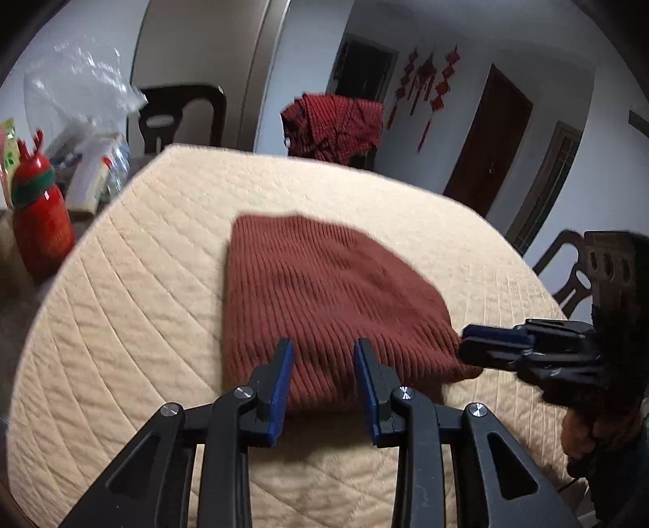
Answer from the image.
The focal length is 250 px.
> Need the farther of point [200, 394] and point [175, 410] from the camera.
point [200, 394]
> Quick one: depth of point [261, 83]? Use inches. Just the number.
33.1
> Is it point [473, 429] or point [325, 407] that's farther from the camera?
point [325, 407]
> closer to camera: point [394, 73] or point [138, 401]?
point [138, 401]
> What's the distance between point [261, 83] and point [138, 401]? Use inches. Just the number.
47.4
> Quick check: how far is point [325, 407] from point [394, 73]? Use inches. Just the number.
145.1
